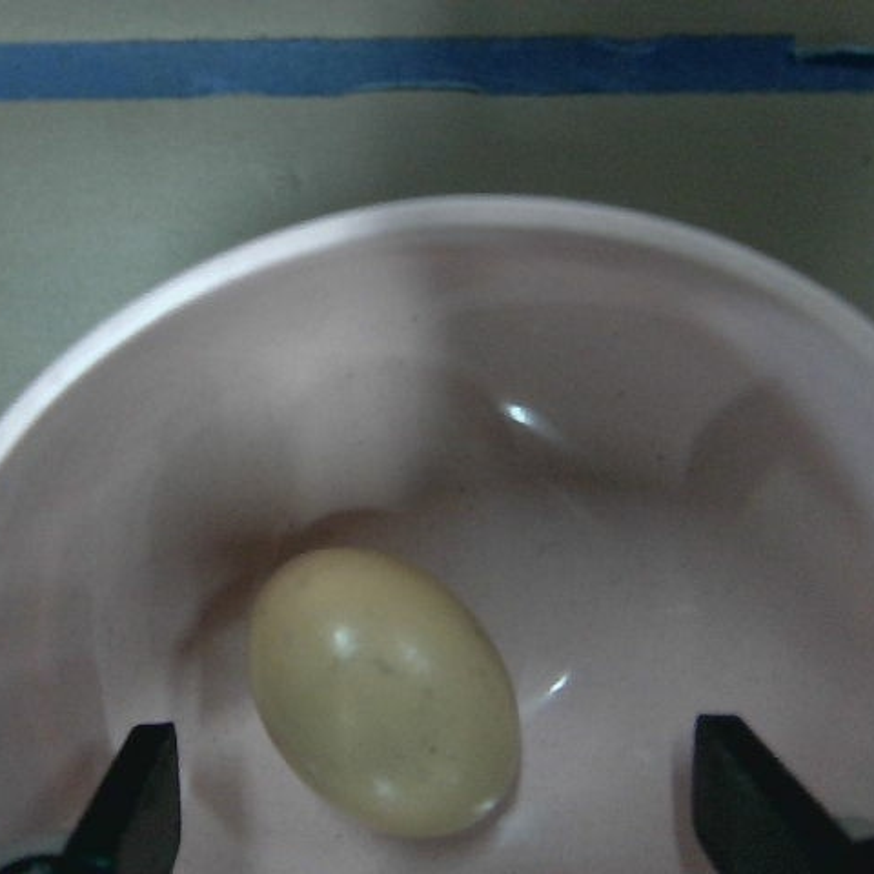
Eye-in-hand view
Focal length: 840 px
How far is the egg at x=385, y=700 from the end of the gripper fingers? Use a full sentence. Measured from the fingertips, the egg at x=385, y=700 is 0.023 metres away.
